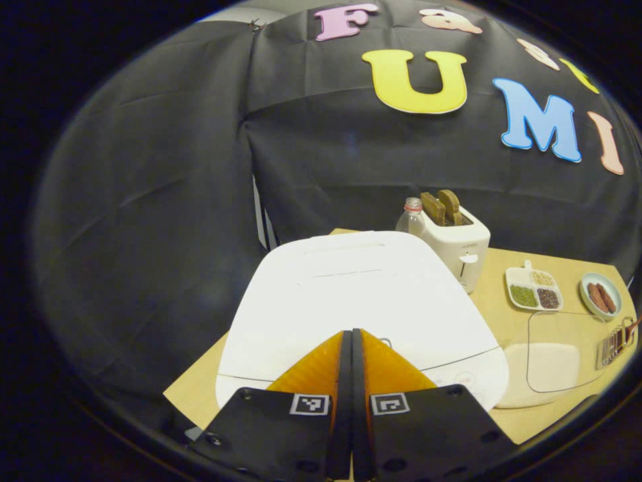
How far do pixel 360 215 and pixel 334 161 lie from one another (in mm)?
244

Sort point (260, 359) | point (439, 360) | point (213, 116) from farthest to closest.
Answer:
point (213, 116) → point (260, 359) → point (439, 360)

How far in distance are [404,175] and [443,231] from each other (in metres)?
0.351

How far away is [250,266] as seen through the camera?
91.6 centimetres

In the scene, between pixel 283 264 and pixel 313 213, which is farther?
pixel 313 213

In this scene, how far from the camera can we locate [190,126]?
54.8 centimetres

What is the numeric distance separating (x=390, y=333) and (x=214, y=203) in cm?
77.2

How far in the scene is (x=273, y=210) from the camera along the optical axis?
2.993 ft

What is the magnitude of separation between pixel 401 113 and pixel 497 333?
2.336 feet

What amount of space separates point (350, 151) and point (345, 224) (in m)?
0.309

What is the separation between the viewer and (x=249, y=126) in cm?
73.1

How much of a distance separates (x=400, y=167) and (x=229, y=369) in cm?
69.8

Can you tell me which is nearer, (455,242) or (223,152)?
(455,242)

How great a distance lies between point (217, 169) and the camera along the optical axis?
2.289 feet

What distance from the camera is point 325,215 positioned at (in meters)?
0.819

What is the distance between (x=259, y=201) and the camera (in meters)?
0.914

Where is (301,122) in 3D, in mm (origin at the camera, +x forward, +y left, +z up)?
(657, 86, 481)

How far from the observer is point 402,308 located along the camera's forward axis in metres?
0.189

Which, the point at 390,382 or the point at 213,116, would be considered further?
the point at 213,116

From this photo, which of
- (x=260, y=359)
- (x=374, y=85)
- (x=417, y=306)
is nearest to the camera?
(x=260, y=359)

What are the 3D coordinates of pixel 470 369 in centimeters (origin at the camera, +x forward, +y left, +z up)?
(10.5, -11.0, -11.4)

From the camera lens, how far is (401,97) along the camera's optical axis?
48.8cm

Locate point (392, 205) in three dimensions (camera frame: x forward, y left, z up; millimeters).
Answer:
(691, -241, 138)
